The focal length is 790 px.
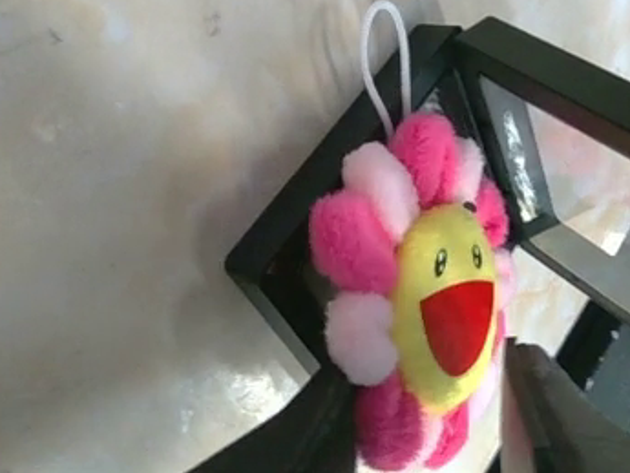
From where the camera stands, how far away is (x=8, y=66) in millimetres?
108

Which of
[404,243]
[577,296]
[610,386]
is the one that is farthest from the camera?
[610,386]

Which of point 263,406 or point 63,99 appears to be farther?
point 263,406

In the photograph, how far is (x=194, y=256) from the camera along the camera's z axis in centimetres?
13.9

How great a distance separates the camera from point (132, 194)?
126 mm

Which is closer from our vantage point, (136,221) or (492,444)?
(136,221)

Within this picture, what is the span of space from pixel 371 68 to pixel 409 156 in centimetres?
2.6

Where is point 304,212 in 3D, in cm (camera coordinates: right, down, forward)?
(-0.1, -0.4, 14.6)

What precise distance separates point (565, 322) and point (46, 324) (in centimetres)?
19.9

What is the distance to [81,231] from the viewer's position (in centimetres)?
12.2

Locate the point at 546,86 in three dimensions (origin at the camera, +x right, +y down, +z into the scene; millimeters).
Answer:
(46, -30, 152)

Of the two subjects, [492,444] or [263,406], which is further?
[492,444]

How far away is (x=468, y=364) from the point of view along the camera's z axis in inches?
5.51

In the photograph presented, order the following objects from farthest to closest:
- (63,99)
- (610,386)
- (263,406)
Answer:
(610,386), (263,406), (63,99)

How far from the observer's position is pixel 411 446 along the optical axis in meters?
0.14

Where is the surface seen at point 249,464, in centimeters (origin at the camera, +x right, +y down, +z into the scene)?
(-0.7, 2.6, 9.2)

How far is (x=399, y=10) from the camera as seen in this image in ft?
0.53

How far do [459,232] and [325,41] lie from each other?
0.142 feet

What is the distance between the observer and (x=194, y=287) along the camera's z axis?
0.462 feet

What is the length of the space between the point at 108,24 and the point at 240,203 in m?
0.04

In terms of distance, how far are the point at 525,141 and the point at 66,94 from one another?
0.328ft

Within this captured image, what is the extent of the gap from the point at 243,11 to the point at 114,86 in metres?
0.03

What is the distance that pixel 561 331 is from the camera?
27.4cm
